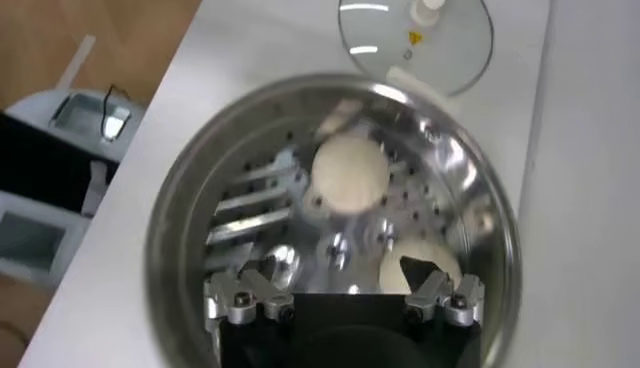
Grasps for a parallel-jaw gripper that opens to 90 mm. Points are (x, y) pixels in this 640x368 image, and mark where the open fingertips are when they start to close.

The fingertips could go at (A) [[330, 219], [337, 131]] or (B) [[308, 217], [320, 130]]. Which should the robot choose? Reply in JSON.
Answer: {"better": "A", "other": "slips"}

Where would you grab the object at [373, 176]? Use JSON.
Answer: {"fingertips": [[312, 147], [384, 205]]}

